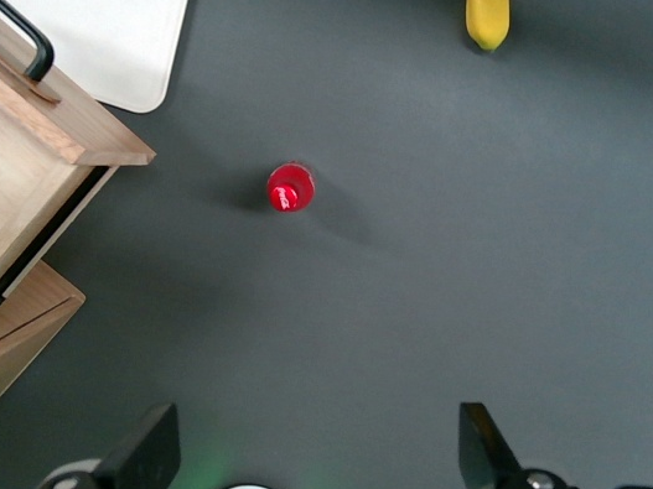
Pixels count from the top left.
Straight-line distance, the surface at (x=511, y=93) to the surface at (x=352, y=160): 23 cm.
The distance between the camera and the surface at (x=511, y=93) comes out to 62 cm.
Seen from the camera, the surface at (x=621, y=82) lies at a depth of 61 cm.
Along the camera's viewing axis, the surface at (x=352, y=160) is 64 cm out.
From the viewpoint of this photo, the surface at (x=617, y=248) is 66 cm away.
